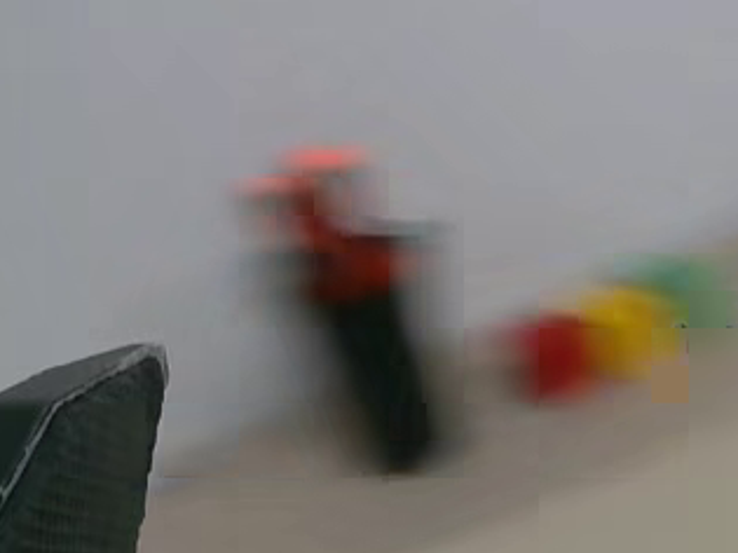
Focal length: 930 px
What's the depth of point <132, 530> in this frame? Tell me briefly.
9.2 cm or so.
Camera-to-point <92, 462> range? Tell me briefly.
8.0 cm or so.
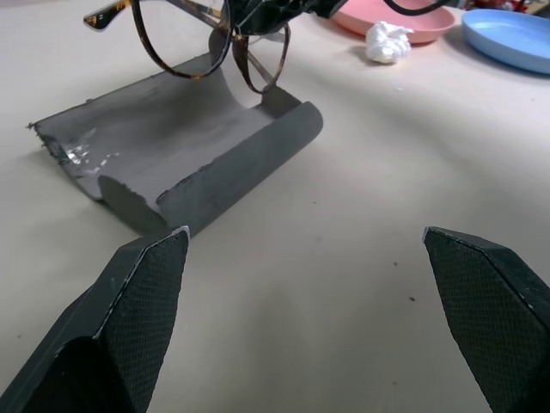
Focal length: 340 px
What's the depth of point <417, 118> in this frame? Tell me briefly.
31.7 cm or so.
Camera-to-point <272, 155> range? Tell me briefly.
22.9 cm or so.
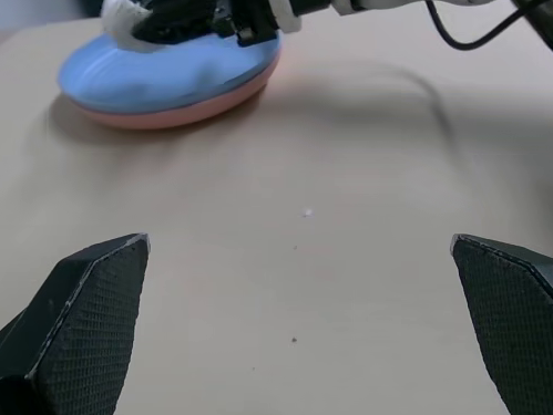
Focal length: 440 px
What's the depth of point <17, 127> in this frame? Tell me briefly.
37.3 cm or so.
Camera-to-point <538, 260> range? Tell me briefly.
8.0 cm or so.
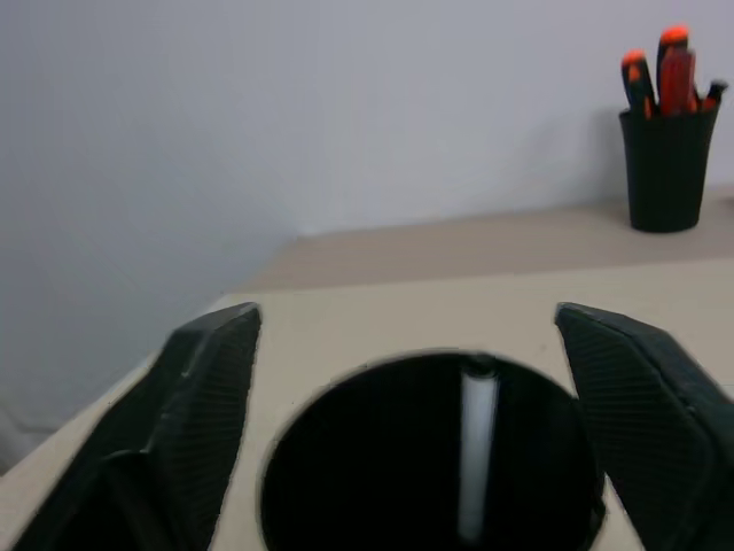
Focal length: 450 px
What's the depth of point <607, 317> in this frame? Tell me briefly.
8.4 cm or so.
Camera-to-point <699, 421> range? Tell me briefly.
5.9 cm or so.
